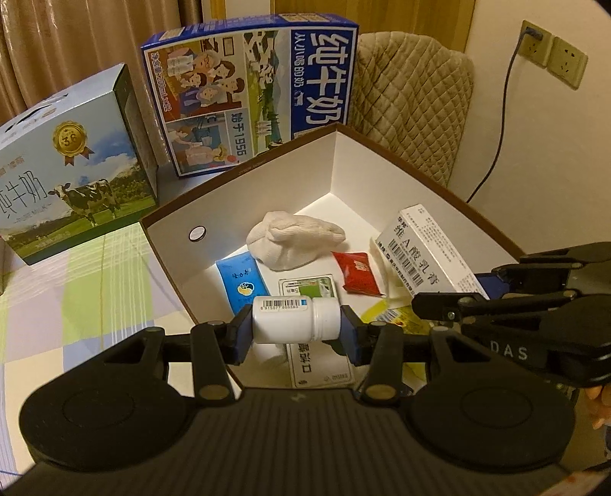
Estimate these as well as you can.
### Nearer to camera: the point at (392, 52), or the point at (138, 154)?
The point at (138, 154)

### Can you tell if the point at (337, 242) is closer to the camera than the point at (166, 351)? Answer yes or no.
No

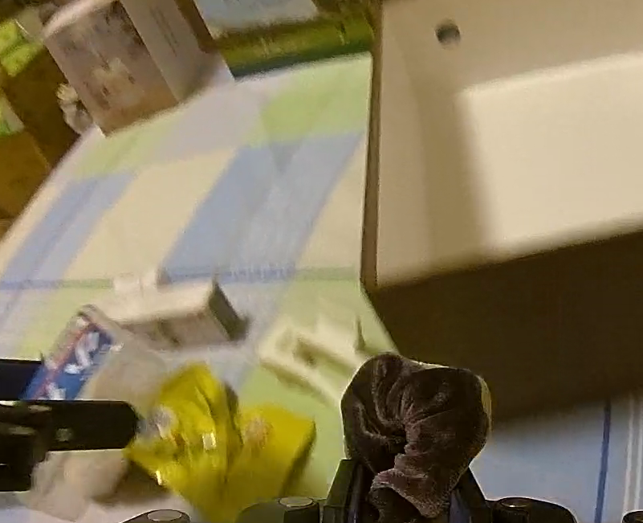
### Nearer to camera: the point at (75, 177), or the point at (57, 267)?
The point at (57, 267)

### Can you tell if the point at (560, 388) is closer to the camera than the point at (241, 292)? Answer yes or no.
Yes

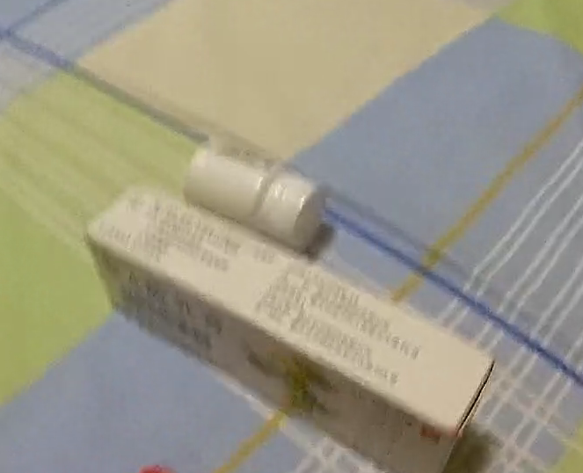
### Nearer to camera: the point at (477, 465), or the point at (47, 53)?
The point at (477, 465)

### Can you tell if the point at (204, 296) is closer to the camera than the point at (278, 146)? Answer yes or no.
Yes

